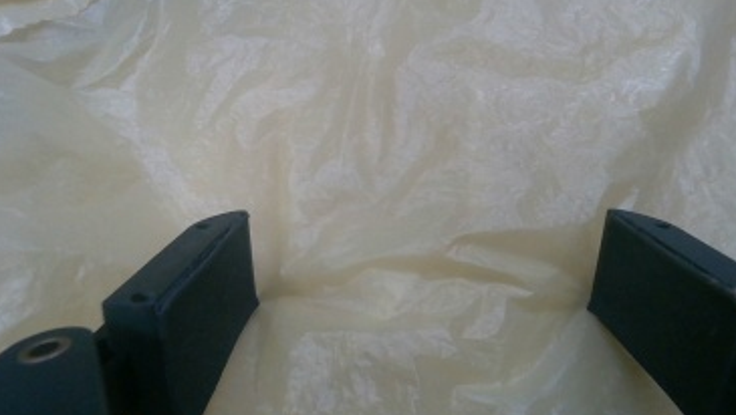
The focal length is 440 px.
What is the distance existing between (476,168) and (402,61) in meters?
0.041

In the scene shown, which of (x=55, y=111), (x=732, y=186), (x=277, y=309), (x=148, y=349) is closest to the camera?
(x=148, y=349)

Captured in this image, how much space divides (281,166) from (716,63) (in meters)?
0.135

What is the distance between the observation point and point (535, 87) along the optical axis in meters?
0.127

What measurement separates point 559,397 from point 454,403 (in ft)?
0.075

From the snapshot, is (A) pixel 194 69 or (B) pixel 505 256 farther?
(A) pixel 194 69

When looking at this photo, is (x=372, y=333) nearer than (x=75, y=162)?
Yes

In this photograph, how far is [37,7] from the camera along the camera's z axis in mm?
151

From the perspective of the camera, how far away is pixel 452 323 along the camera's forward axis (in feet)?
0.334

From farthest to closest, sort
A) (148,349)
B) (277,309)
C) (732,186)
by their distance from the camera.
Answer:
1. (732,186)
2. (277,309)
3. (148,349)

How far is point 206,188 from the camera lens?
0.398 ft

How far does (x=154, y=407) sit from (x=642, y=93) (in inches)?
5.51

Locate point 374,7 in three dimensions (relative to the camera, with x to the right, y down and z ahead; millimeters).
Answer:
(2, -65, 142)

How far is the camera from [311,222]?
4.52 inches

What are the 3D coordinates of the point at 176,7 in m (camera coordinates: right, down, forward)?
(-0.065, -0.068, 0.150)

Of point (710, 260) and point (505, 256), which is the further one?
point (505, 256)

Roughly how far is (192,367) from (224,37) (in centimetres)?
11.0

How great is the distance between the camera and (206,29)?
145 mm

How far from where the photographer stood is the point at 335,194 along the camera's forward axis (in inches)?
4.64

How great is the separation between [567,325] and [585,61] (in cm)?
8.5

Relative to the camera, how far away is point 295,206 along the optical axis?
114 mm

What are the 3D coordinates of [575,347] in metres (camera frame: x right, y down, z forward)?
(0.041, 0.027, 0.084)

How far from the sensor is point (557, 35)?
5.31 inches
